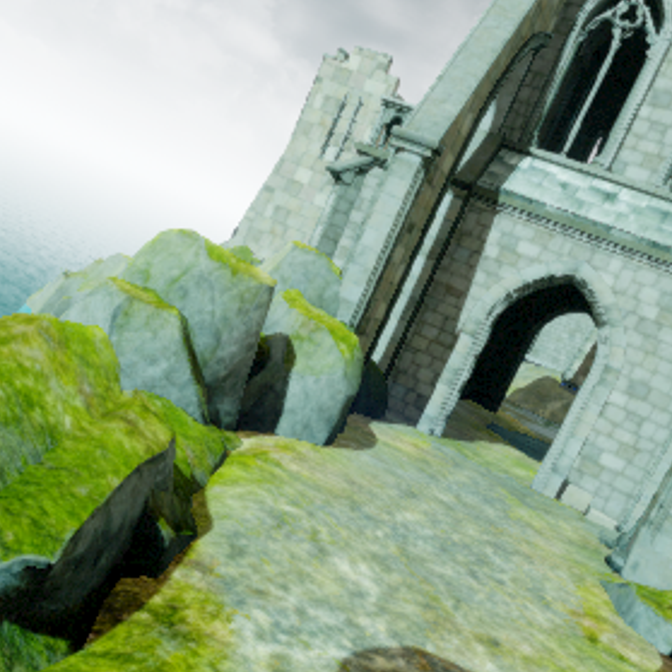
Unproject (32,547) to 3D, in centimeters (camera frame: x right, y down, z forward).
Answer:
(-209, 145, 498)

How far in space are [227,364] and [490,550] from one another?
16.0ft

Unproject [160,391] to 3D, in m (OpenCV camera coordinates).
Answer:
(-2.50, 0.78, 10.53)

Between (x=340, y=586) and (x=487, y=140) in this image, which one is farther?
(x=487, y=140)

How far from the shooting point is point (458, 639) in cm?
827

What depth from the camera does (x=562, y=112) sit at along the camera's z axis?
25.8 meters

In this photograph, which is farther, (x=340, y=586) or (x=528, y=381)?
(x=528, y=381)

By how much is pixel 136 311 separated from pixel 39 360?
3872 mm

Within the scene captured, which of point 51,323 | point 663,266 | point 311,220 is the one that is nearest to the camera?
point 51,323

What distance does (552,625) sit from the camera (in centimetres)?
999

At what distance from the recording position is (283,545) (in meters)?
8.59

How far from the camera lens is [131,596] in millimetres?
6559

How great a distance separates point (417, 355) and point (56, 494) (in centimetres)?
1455

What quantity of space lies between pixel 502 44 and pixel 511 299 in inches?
223

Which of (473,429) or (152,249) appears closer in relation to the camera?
(152,249)

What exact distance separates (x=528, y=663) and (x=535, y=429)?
23788mm

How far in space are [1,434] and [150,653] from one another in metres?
2.03

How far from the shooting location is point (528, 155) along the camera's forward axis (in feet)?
63.6

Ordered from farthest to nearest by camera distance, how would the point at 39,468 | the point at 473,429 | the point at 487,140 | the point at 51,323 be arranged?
the point at 473,429 > the point at 487,140 > the point at 51,323 > the point at 39,468

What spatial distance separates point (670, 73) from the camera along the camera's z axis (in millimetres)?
18680

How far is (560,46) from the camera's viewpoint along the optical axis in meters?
19.4

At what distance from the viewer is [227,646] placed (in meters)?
6.11

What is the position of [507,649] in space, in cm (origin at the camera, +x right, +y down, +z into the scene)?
(182, 345, 860)
